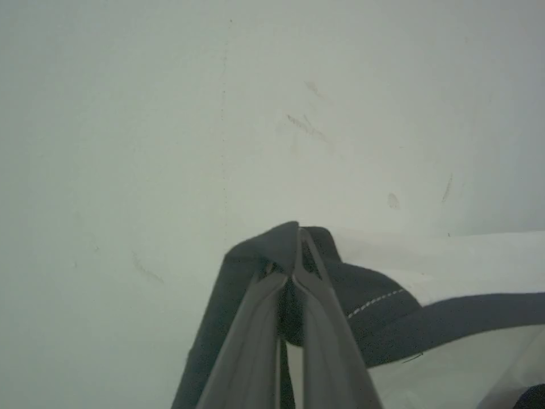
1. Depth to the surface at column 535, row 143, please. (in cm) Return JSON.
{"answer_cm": 23.9}
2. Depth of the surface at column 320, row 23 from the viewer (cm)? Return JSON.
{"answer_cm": 18.5}
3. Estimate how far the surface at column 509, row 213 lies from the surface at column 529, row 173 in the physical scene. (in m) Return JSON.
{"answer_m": 0.043}
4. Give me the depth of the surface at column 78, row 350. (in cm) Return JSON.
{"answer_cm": 20.8}
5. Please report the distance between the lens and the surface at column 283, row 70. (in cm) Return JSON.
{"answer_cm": 17.7}
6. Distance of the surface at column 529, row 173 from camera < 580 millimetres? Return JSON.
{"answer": true}
